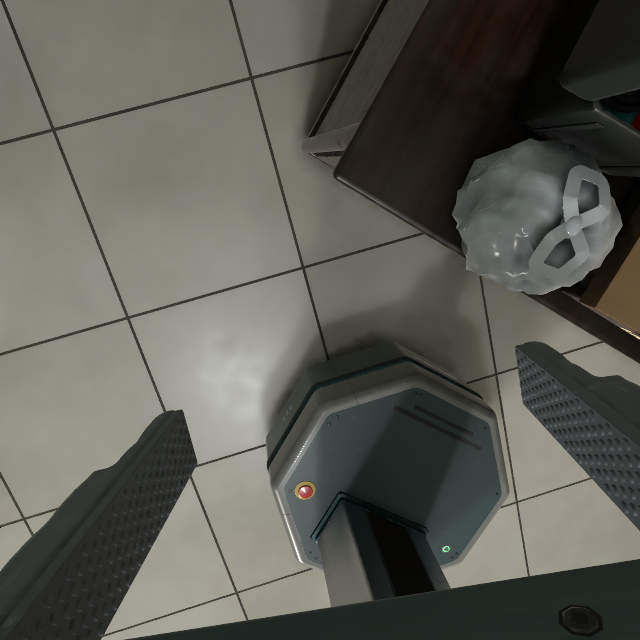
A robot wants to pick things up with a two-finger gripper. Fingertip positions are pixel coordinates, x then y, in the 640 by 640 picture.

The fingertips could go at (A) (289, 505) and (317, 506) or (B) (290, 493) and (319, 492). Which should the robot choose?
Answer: B

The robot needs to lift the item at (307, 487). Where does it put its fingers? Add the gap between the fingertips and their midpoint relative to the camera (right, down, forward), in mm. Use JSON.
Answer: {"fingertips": [[292, 491], [318, 489]], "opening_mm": 58, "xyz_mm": [-33, 386, 1196]}

